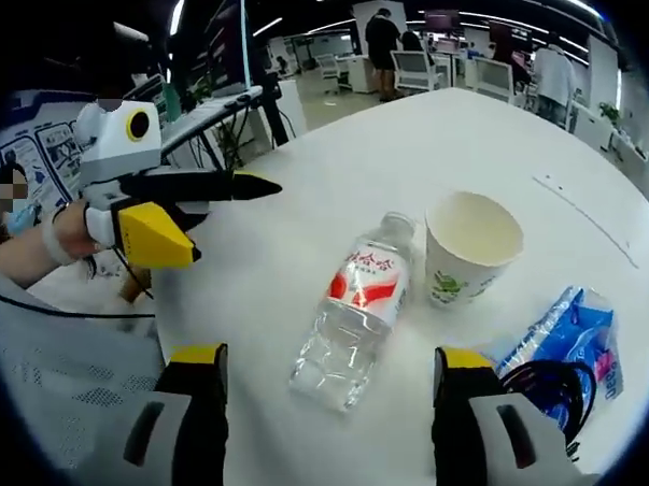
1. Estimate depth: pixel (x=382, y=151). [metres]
0.361
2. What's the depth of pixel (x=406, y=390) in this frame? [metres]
0.134
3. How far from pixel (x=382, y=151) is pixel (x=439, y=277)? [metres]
0.286
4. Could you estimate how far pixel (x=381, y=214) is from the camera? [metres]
0.259
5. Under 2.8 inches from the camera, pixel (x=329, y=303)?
no
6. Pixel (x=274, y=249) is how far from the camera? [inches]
10.1
